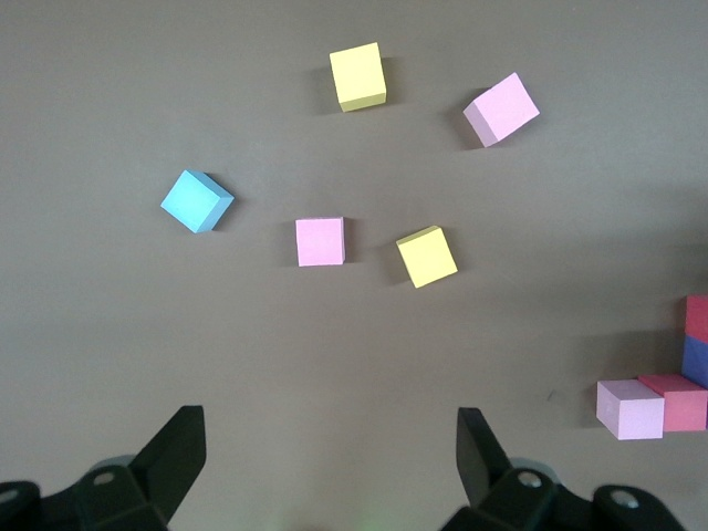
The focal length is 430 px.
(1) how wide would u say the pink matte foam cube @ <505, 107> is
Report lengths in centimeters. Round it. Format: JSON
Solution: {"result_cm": 8}
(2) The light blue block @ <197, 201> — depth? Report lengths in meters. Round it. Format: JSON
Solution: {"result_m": 0.57}
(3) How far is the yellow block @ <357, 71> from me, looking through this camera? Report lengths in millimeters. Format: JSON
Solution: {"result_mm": 530}
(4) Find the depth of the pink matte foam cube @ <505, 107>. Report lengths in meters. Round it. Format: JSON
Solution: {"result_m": 0.53}
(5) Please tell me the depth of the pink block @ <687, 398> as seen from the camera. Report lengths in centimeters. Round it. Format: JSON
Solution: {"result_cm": 59}
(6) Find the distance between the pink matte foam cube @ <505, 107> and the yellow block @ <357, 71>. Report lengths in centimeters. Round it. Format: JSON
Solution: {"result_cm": 19}
